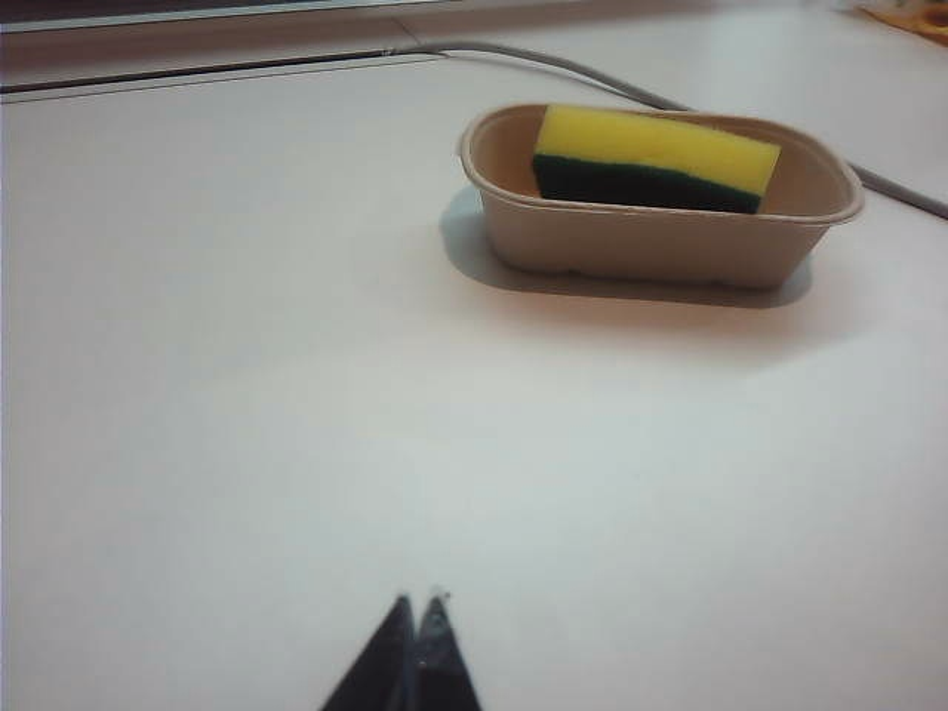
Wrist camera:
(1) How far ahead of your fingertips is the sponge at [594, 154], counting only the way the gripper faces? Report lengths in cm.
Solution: about 25.3 cm
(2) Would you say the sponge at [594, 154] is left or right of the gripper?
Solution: right
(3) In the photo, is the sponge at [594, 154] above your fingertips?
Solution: yes
